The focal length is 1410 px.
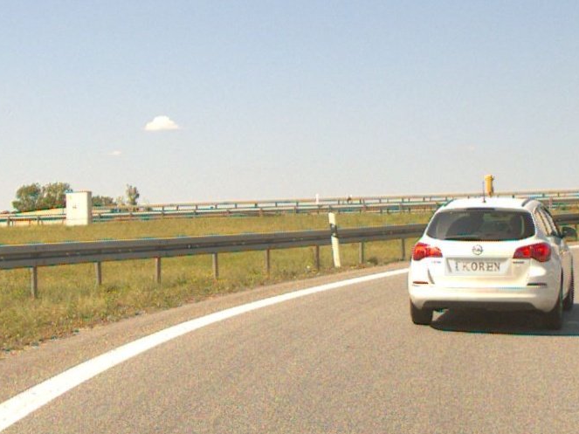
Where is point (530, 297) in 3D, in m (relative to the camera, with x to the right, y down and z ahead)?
(2.63, 0.84, 15.65)

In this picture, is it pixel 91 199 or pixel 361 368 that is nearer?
pixel 361 368

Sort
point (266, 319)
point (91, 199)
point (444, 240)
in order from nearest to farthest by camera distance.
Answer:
point (444, 240), point (266, 319), point (91, 199)

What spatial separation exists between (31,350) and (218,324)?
3.48 metres

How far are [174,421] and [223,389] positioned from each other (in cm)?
171

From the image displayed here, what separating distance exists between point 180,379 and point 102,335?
11.3 feet

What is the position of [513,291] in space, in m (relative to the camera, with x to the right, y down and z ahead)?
(2.45, 0.78, 15.70)

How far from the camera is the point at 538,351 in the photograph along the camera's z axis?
48.5 feet

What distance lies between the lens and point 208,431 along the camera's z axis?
936 centimetres

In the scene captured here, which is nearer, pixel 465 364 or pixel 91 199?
pixel 465 364

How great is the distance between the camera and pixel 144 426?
951 centimetres

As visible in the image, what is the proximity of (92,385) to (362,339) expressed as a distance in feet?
15.9

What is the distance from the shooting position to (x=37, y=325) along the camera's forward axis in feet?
51.6

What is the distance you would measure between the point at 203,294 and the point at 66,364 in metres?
8.52

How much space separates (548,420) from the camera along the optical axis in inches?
409

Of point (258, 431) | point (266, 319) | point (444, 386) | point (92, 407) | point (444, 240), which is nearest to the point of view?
point (258, 431)

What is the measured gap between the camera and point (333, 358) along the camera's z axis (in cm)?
1391

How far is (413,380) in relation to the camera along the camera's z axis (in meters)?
12.4

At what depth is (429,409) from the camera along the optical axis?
10.7 meters

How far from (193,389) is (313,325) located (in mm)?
5783

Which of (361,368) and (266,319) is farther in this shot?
(266,319)

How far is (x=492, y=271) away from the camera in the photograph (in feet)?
52.0

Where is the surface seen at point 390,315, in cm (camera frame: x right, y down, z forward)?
(130, 121, 1830)
